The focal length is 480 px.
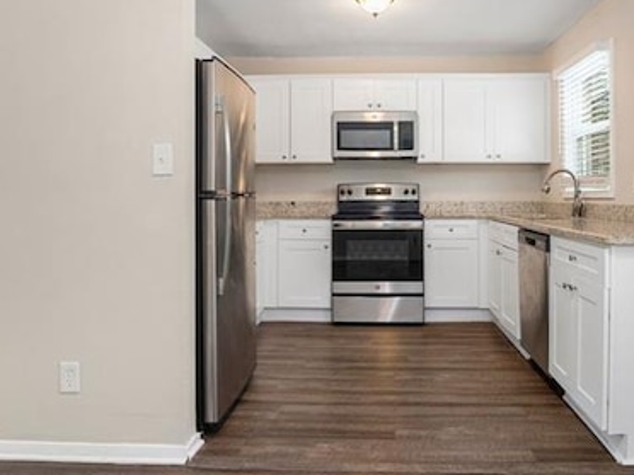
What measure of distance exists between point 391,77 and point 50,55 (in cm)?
284

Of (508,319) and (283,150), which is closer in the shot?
(508,319)

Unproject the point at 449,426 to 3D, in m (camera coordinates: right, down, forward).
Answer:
(0.63, 0.87, 2.24)

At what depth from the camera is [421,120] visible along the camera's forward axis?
418 cm

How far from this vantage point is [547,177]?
4.10m

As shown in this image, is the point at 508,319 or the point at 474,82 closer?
the point at 508,319

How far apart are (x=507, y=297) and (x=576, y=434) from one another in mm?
1436

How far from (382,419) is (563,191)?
256 centimetres

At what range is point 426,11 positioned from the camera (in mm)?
3286

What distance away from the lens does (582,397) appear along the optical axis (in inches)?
82.1

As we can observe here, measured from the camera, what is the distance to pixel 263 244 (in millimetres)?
4309

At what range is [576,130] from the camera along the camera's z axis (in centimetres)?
355

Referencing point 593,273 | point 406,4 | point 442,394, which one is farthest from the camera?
point 406,4

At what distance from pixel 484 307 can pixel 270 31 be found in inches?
116

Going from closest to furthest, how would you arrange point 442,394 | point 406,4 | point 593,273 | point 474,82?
point 593,273 → point 442,394 → point 406,4 → point 474,82

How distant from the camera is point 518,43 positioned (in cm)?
393

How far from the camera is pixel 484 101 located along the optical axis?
13.5ft

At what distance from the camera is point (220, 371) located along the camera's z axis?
7.63ft

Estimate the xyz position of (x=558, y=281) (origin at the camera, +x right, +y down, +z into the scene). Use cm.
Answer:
(125, 23, 235)

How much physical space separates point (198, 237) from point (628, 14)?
2.78m

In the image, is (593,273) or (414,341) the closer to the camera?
(593,273)

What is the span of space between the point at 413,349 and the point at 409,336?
1.19ft

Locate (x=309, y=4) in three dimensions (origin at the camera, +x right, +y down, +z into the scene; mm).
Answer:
(-39, -1649, 3269)
